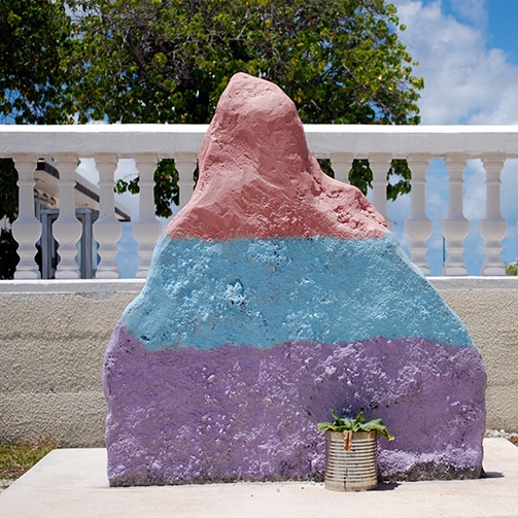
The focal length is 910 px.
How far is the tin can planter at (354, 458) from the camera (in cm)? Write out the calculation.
Endpoints: (350, 431), (350, 491)
Physical span ≈ 24.5 cm
Span in pixels = 491 - 431 = 60 px
Depth = focal length · physical span / span in pixels = 910 · 24.5 / 60 = 371.6 cm
